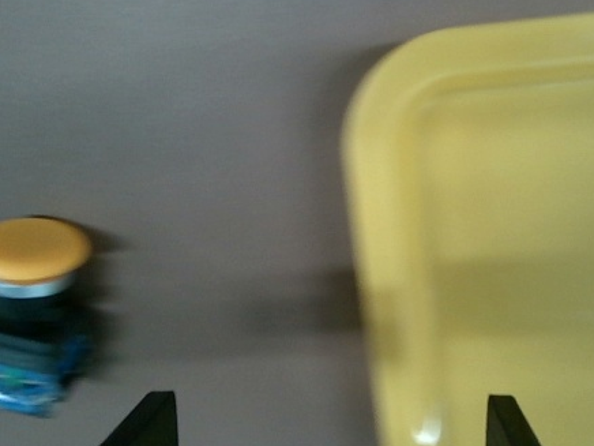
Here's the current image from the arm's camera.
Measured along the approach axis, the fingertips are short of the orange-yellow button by 40 mm.
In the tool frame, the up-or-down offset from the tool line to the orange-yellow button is 42 mm up.
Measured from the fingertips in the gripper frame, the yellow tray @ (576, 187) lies 91 mm to the right, 66 mm up and 49 mm forward.
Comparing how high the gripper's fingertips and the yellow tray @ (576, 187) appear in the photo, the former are lower.
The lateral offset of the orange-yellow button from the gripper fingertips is 121 mm to the left.
